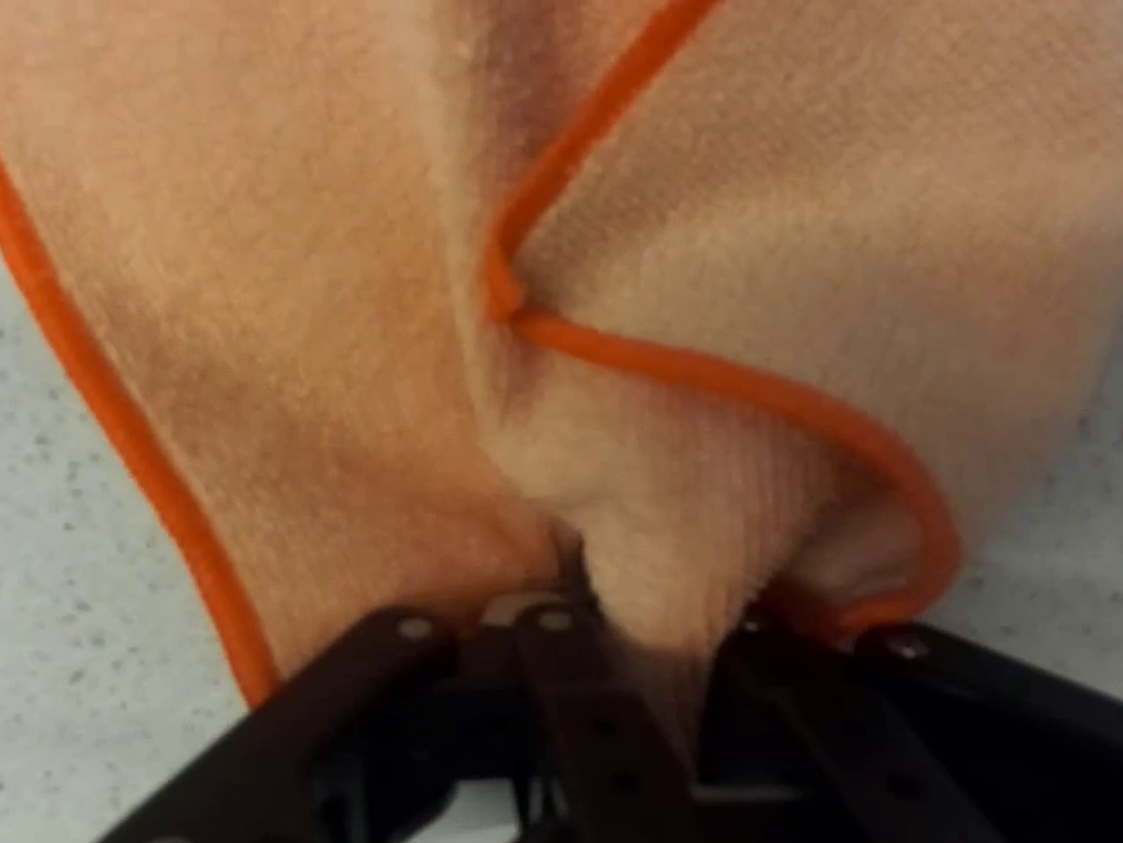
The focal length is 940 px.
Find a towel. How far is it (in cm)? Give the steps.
Position in the image: (305, 255)
Opposite edges: (71, 378), (1094, 378)
Apparent span = 1094 - 71 = 1023 px
Actual span: about 16.3 cm
Depth = focal length * actual span / apparent span = 940 * 16.3 / 1023 = 15.0 cm
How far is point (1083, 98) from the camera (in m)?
0.133
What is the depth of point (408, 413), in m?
0.145
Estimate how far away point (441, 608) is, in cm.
15.1
